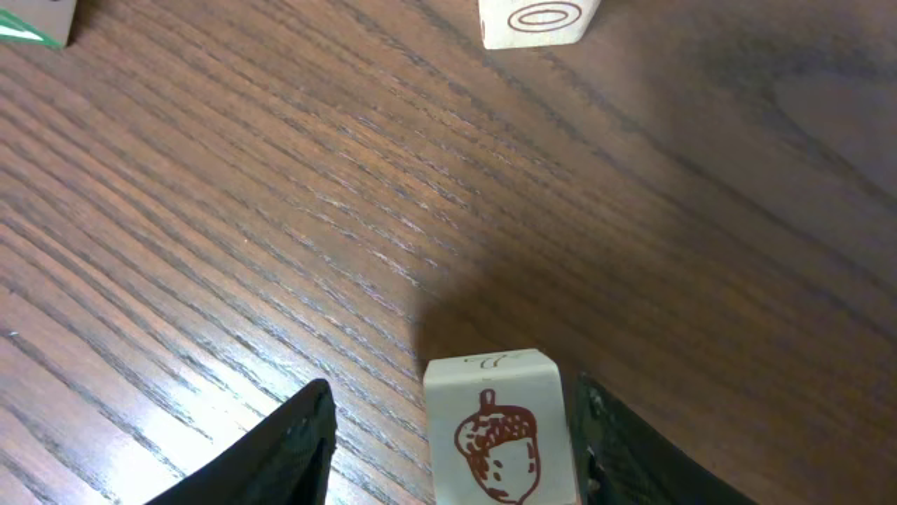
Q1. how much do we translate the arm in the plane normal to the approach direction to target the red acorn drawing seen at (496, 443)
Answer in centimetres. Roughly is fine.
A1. 1 centimetre right; 1 centimetre down

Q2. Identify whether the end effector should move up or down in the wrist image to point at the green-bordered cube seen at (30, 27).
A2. Up

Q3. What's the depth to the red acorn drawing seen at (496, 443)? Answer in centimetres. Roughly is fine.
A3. 10 centimetres

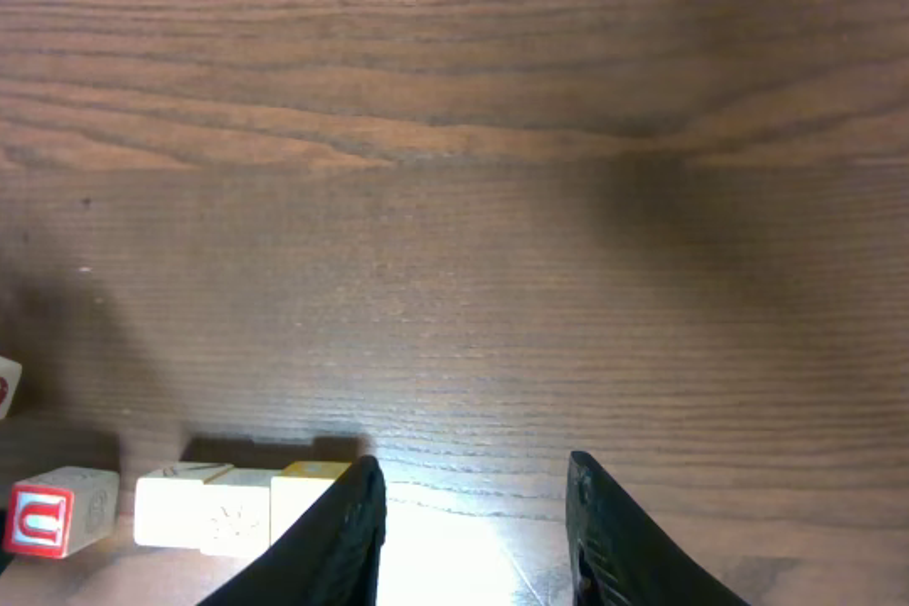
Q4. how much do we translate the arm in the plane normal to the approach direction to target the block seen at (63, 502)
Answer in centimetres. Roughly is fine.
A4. 18 centimetres left; 11 centimetres down

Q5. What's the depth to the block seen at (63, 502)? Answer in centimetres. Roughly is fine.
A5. 24 centimetres

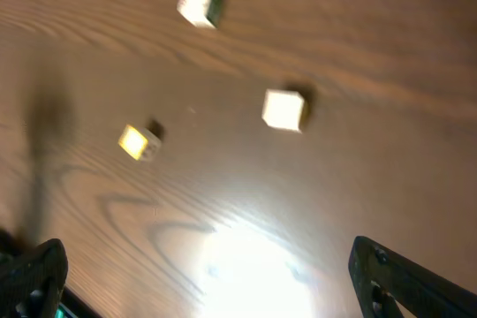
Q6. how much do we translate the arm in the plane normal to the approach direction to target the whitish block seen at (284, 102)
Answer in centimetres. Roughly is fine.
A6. 8 centimetres right; 1 centimetre up

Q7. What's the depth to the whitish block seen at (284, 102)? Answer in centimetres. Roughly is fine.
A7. 27 centimetres

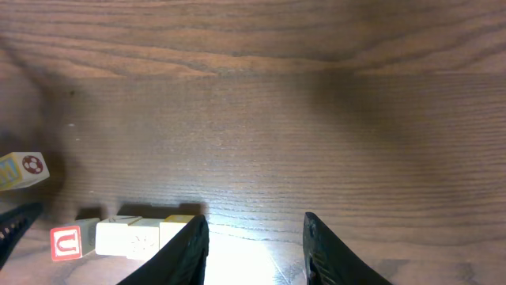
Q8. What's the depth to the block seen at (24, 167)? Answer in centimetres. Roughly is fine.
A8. 26 centimetres

